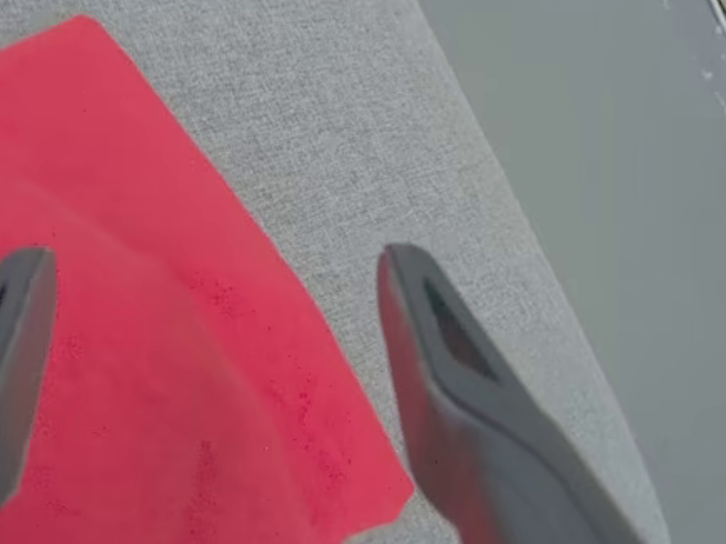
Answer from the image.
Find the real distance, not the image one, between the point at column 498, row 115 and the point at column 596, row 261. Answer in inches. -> ~6.2 inches
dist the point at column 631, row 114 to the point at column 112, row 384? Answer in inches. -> ~31.3 inches
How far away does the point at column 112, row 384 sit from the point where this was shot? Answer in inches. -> ~6.1 inches
